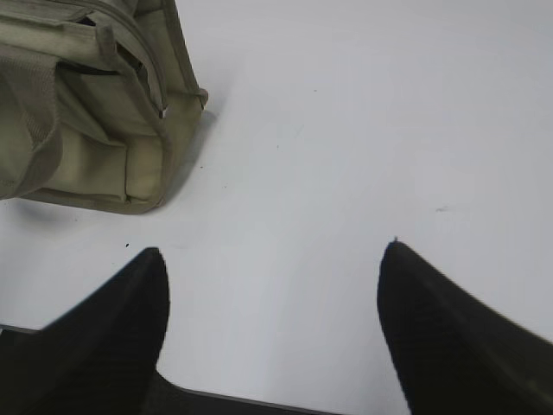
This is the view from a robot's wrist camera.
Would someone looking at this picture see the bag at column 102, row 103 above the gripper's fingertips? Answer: Yes.
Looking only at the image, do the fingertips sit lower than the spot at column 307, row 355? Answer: No.
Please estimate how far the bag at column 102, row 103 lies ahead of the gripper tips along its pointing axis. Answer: Looks like 17.2cm.
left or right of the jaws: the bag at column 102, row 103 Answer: Left, no doubt.
